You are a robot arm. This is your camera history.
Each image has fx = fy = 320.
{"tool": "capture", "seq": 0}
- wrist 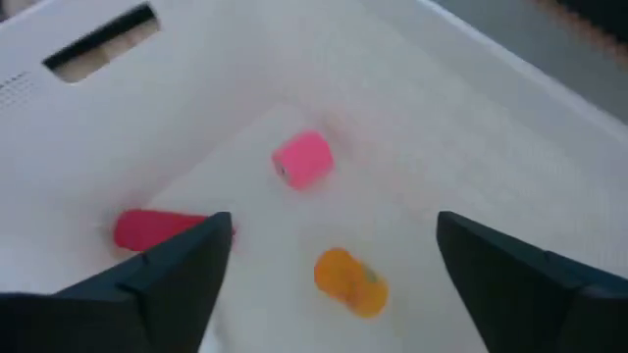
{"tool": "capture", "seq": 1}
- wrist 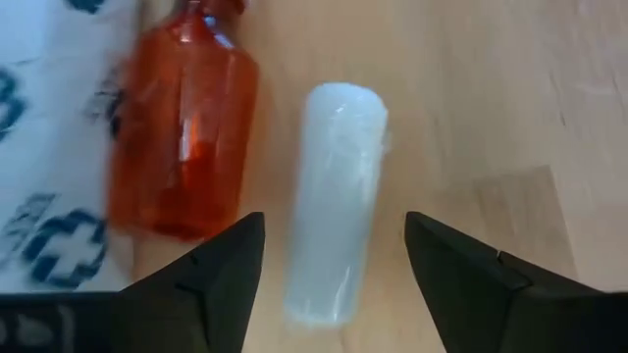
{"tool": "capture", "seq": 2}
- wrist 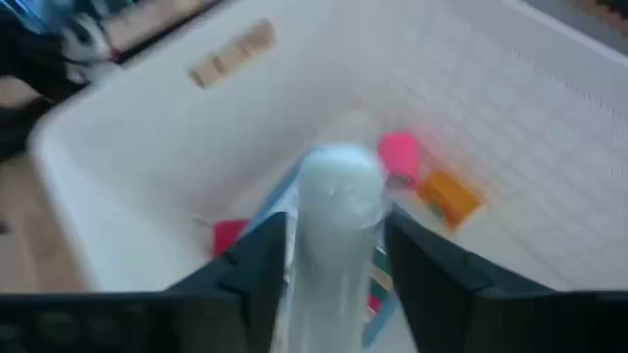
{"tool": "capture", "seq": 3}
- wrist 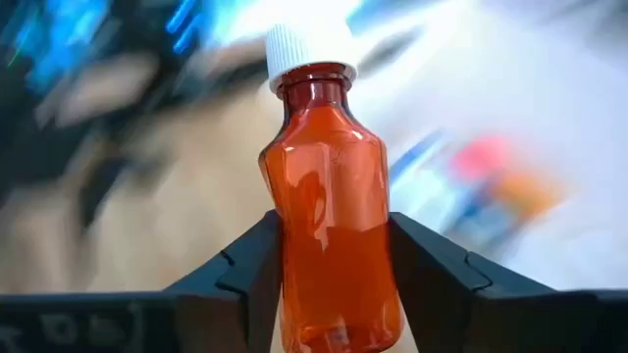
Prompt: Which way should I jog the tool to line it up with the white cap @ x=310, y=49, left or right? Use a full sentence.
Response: For alignment with the white cap @ x=310, y=49, the direction of travel is left.

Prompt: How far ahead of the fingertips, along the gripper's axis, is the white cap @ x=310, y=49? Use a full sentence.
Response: Looking down the gripper's axis, the fingertips are behind the white cap @ x=310, y=49 by 0.3 inches.

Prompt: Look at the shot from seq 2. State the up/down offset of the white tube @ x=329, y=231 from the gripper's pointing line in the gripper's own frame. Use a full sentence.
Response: To line the gripper up with the white tube @ x=329, y=231 in its own frame, it must move 0.1 inches up.

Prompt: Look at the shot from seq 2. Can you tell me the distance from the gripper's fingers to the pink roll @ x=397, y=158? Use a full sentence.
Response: Measured at the fingertips, my distance to the pink roll @ x=397, y=158 is 10.9 inches.

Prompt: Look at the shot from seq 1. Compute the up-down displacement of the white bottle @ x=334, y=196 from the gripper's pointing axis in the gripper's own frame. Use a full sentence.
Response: Viewed through the wrist-mounted camera, the white bottle @ x=334, y=196 is displaced vertically from the gripper's boresight by 0.5 inches up.

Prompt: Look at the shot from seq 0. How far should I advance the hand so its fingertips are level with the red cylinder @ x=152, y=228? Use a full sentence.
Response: Along where the gripper points, the separation between its tips and the red cylinder @ x=152, y=228 is 7.8 inches.

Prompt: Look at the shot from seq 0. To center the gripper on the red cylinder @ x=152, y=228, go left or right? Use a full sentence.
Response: The red cylinder @ x=152, y=228 is positioned to the gripper's left.

